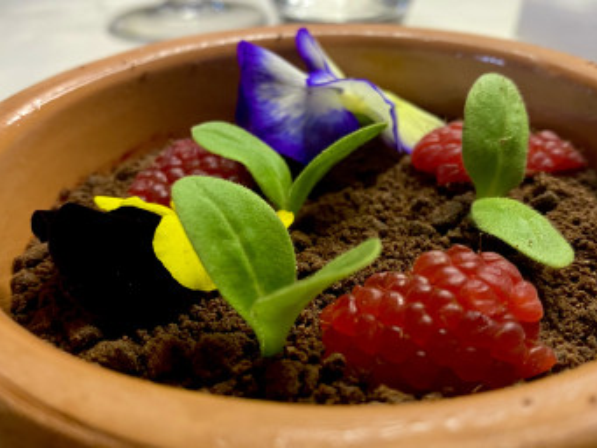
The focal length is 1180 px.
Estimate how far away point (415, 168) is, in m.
0.167
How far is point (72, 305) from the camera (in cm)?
14.0
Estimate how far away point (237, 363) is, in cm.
12.9
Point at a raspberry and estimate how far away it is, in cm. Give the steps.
Position in the image: (442, 324)
Edge pixels: (323, 328), (538, 322)
Size in the image = sqrt((538 - 323)^2 + (328 - 322)^2) = 215 px
Real size ≈ 2.3 cm
Distance from the camera = focal length * real size / size in the image = 1180 * 2.3 / 215 = 12.6 cm
